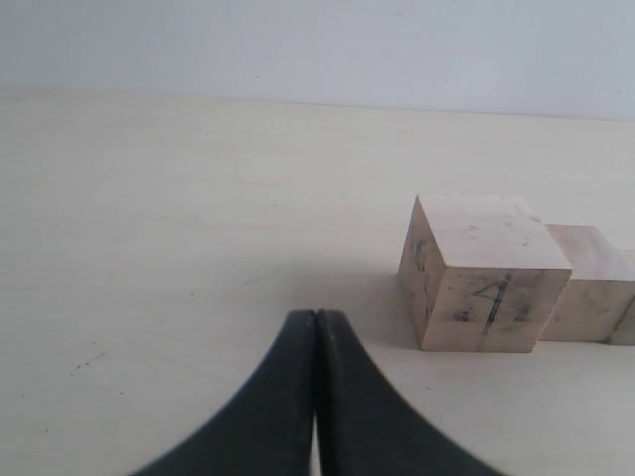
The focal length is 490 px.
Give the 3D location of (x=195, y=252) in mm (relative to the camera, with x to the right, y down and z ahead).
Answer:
(-99, 30, 402)

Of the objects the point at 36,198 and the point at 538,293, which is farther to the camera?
the point at 36,198

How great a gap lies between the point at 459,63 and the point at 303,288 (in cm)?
41.3

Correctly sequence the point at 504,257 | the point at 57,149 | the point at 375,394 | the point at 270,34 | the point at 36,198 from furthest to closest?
the point at 270,34
the point at 57,149
the point at 36,198
the point at 504,257
the point at 375,394

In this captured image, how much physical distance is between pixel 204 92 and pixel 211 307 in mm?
387

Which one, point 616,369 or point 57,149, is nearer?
point 616,369

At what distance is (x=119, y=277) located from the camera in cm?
37.4

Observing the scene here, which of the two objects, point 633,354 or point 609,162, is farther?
point 609,162

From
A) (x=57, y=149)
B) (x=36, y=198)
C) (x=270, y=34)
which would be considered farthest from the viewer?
(x=270, y=34)

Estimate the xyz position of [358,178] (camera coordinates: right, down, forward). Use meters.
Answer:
(0.045, -0.040, 0.515)

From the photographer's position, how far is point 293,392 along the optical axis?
8.0 cm

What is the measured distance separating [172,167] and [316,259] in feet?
0.666

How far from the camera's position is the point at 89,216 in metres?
0.433

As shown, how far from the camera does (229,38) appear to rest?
0.613m

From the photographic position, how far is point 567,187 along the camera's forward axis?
52.5 cm

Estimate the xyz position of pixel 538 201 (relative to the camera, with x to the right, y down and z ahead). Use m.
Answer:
(0.226, -0.014, 0.499)

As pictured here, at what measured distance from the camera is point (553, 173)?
0.549 m

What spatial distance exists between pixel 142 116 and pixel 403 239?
0.364 meters

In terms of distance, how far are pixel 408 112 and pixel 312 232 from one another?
1.000 ft

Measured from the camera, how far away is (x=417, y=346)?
0.337 meters

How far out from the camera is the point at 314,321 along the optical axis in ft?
0.354

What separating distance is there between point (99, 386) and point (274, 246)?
16.9 cm

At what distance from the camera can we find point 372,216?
46.0 cm
